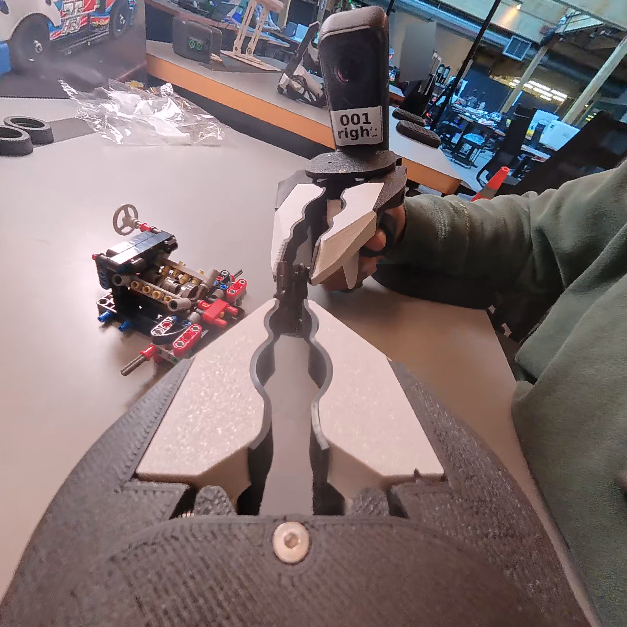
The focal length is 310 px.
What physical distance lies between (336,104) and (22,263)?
0.856ft

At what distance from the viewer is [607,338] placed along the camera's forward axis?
0.24m

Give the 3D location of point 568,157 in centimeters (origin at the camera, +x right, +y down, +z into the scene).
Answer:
(81.8, -49.4, 109.9)

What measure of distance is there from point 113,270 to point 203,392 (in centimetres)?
14.2

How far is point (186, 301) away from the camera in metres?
0.19

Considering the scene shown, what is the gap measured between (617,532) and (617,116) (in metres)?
6.11

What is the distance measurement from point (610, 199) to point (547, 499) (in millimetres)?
282

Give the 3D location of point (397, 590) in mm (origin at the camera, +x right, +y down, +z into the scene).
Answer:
(12, 41, 43)

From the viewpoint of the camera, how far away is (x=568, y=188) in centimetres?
36.2

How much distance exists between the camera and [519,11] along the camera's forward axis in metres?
5.05

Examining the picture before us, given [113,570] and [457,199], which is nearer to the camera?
[113,570]

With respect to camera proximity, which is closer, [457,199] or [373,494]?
[373,494]

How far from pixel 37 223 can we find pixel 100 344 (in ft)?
0.49

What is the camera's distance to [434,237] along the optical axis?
1.126ft

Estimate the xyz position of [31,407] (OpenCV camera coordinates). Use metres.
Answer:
(-0.147, 0.050, 0.146)

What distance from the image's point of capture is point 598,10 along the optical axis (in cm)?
462.4

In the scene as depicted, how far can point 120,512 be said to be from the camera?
0.05 metres

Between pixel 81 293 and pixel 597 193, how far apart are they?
0.47 metres

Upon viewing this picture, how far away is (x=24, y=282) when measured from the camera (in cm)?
20.1

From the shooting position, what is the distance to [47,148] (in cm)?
34.7
